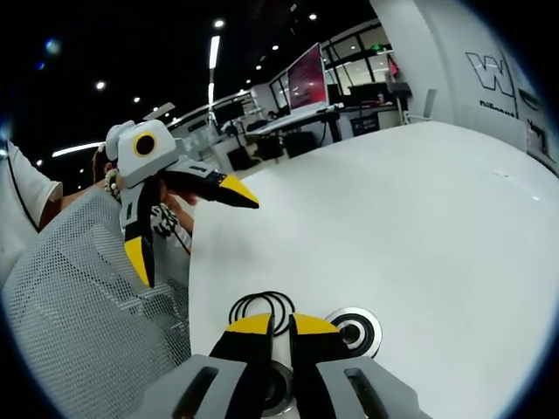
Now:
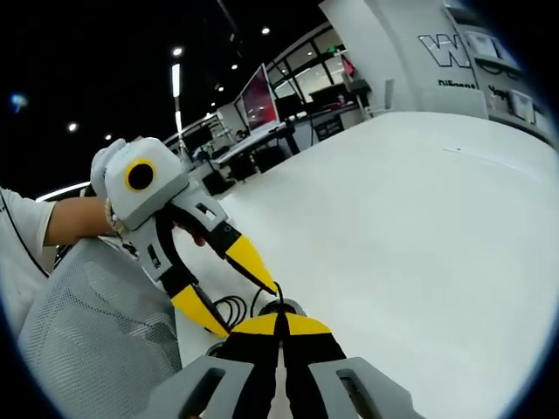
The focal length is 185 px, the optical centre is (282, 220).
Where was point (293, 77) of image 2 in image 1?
[334, 67]
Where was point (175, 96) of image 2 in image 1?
[211, 68]
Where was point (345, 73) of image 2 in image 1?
[388, 73]
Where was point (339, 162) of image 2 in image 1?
[394, 159]
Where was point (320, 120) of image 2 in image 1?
[357, 115]
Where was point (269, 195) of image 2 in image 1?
[315, 177]
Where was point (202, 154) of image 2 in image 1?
[230, 129]
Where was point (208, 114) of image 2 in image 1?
[241, 91]
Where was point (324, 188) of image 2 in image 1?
[383, 183]
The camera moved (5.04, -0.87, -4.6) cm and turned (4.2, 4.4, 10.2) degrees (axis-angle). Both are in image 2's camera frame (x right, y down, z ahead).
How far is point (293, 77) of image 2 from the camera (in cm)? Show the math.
Match in image 1: (334, 67)
Lens distortion: too large to triangulate
Depth ≈ 278.1 cm
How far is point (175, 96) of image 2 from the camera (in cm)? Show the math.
Match in image 1: (211, 68)
Lens distortion: too large to triangulate
Depth ≈ 252.0 cm
